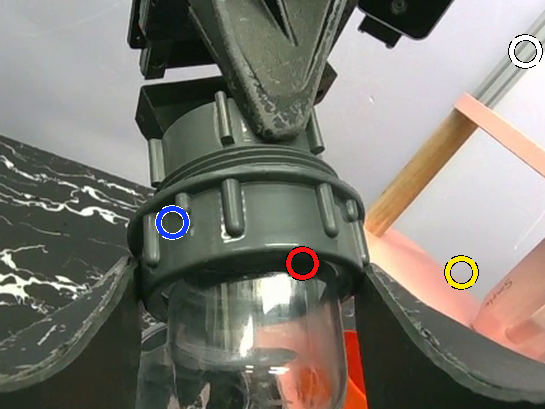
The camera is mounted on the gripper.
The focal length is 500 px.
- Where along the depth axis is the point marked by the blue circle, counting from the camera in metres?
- Somewhere near 0.119 metres.
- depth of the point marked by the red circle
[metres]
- Approximately 0.117 metres.
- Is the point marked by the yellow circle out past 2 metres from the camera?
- No
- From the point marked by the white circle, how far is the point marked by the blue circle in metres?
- I'd say 0.874 metres.
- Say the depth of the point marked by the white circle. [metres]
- Looks like 0.826 metres.
